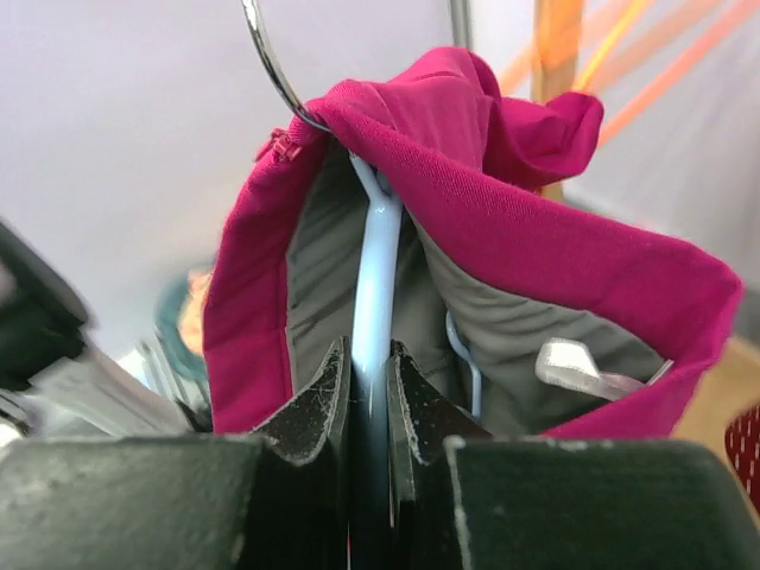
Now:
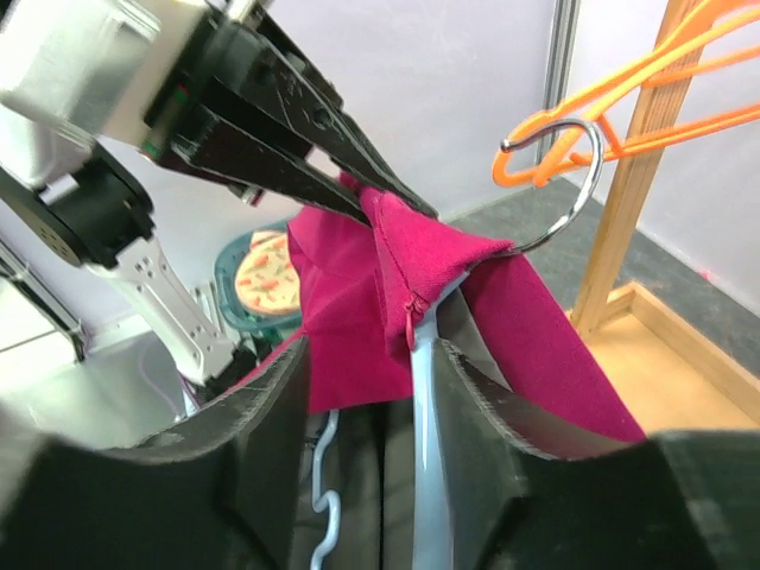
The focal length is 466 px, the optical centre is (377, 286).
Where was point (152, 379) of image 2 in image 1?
hidden
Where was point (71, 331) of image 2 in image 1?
[18, 420]
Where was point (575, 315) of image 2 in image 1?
hidden
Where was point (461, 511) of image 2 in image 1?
on the gripper
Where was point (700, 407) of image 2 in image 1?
hidden
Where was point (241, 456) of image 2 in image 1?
on the gripper
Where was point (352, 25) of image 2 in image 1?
[248, 47]
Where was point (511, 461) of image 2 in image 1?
on the gripper
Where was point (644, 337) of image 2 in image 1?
hidden
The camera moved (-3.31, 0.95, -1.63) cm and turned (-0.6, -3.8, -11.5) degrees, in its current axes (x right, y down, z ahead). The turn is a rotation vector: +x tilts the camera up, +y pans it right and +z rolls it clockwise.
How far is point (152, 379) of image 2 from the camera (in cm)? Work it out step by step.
Match in image 1: hidden, so can't triangulate
Depth by eye ≈ 78.1 cm
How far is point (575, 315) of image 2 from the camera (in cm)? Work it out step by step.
Match in image 1: hidden, so can't triangulate
Depth by eye ≈ 67.0 cm
